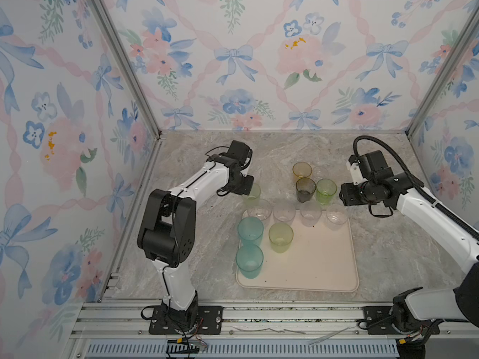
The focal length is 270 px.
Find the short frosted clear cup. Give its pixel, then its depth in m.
(310, 213), 0.971 m
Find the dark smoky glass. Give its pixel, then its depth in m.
(305, 187), 1.008 m
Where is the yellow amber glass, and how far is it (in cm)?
(302, 169), 102.5 cm
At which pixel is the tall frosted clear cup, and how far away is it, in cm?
(284, 210), 93.6 cm
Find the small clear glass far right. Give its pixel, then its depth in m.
(336, 215), 0.947 m
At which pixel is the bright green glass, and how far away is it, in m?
(324, 189), 1.044 m
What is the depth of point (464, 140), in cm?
94.7
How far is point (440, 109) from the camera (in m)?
1.082
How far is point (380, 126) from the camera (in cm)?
127.5
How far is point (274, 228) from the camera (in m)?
0.835
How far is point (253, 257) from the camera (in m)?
0.824
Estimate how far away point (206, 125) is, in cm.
126.1
